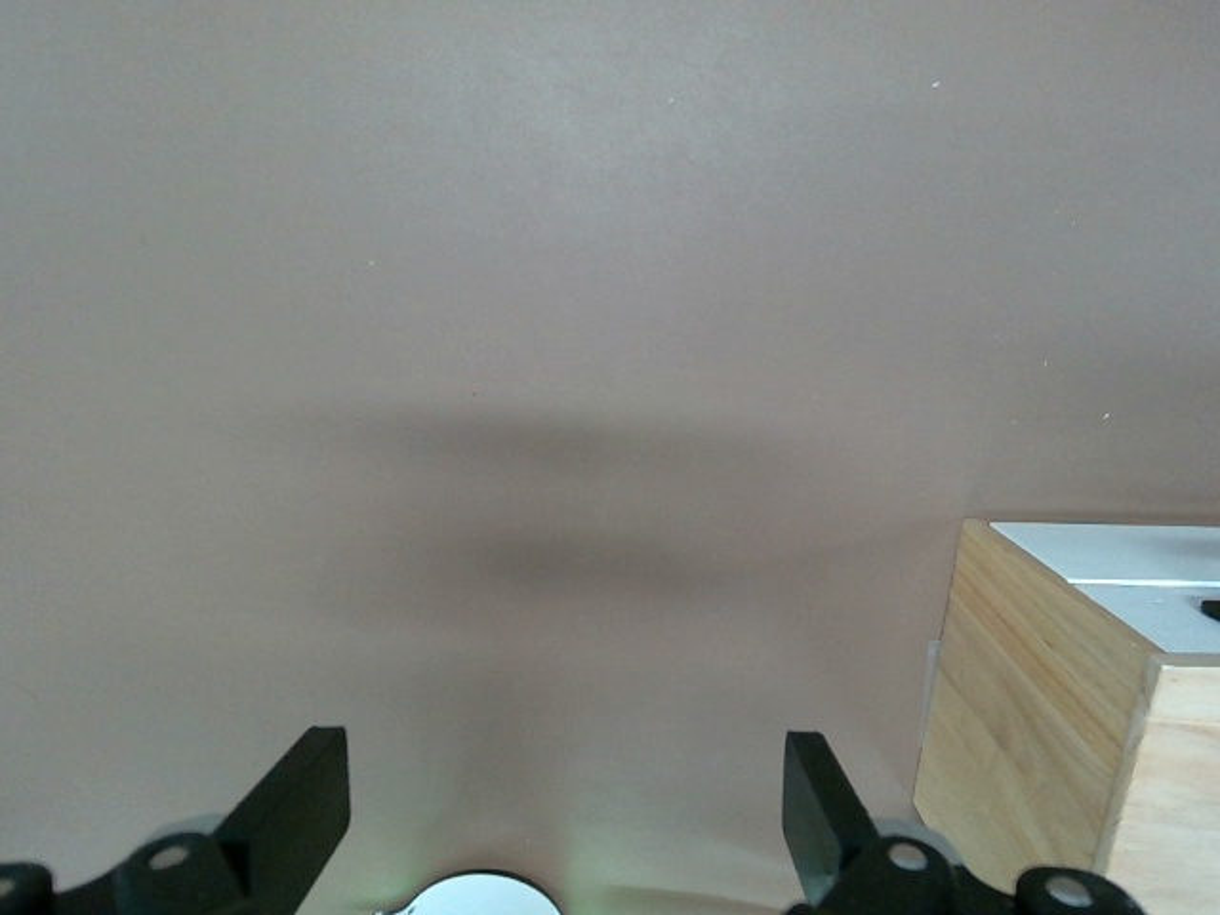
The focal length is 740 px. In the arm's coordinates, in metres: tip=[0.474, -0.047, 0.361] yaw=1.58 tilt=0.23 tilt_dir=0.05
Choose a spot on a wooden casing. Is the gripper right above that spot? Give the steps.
Wooden casing: at (1030, 744)
Spot straight below the gripper: (595, 390)
Error right in the picture ≈ 0.270 m
Error up in the picture ≈ -0.203 m
Picture right, in the arm's axes = (cos(yaw), sin(yaw)) = (cos(1.58), sin(1.58)) = (-0.009, 1.000)
Picture up, in the arm's axes = (-sin(yaw), cos(yaw)) = (-1.000, -0.009)
Move = error right × picture right + error up × picture up = 0.270 × (-0.009, 1.000) + (-0.203) × (-1.000, -0.009) = (0.201, 0.272) m
New position = tip + move = (0.474, -0.047) + (0.201, 0.272) = (0.675, 0.225) m
Length of the move = √(0.201² + 0.272²) = 0.338 m
Lined up (within 0.02 m)? 0.338 ≥ 0.02, so no
